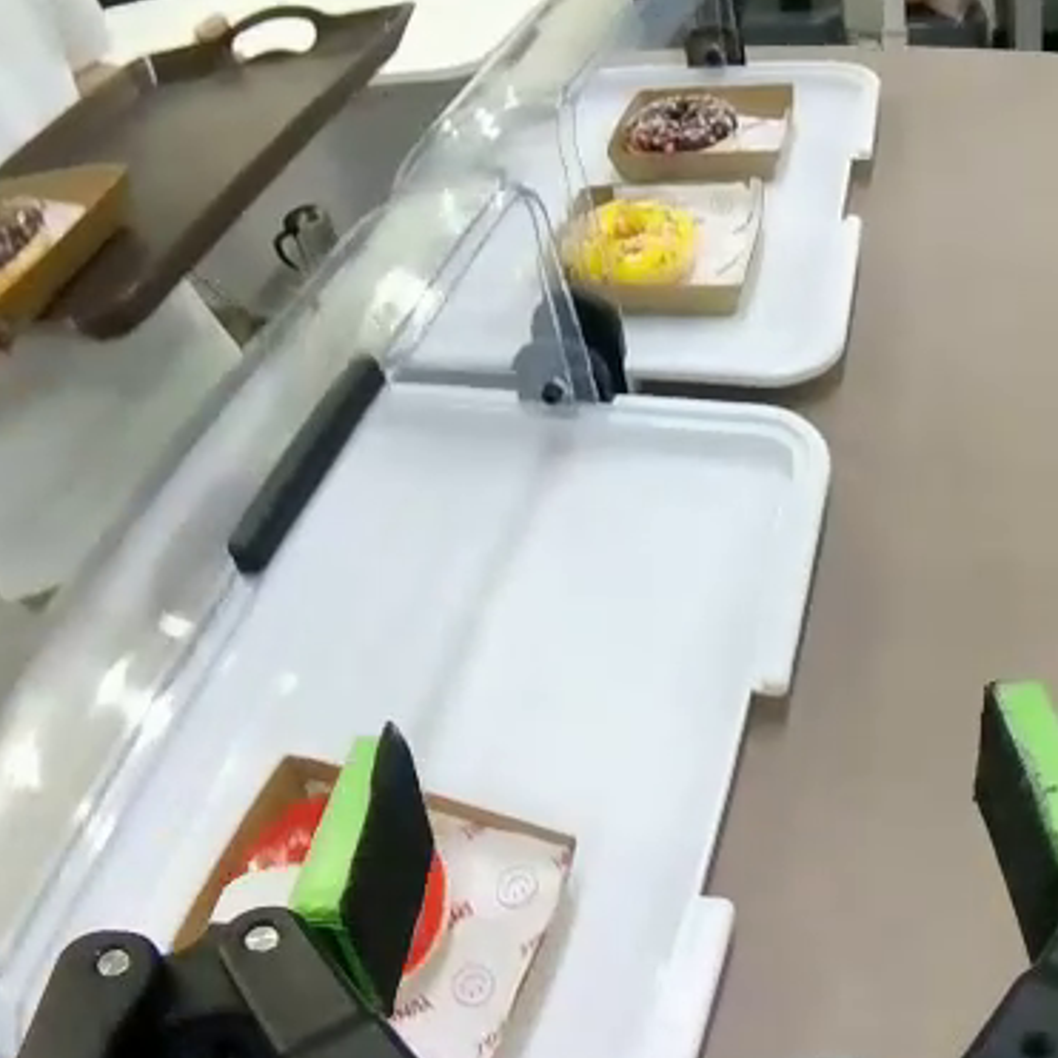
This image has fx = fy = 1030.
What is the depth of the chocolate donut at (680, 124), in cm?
84.0
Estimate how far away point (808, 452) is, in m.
0.537
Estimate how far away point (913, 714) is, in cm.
43.8
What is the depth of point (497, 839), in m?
0.404
